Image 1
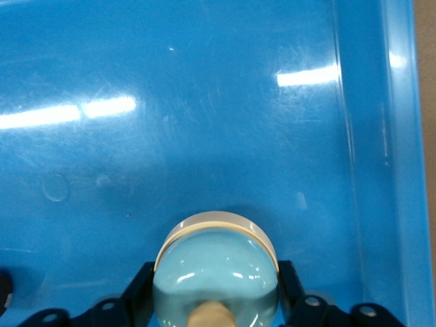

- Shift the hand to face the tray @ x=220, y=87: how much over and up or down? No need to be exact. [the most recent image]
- Centering the claw on the tray @ x=220, y=87 means moving it 2 mm to the right and 105 mm up.
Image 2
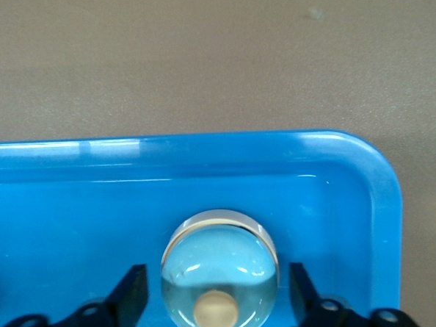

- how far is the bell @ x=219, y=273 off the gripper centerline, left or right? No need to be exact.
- The horizontal offset in the image from the tool tip to the bell @ x=219, y=273 is 3 mm to the right.
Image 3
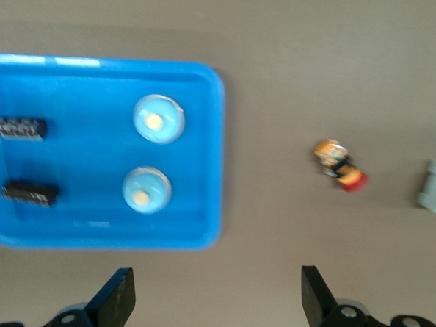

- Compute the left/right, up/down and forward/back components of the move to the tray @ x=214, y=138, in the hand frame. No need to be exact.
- For the tool tip to get to the tray @ x=214, y=138, move it 16 mm to the left, 74 mm up and 226 mm forward.
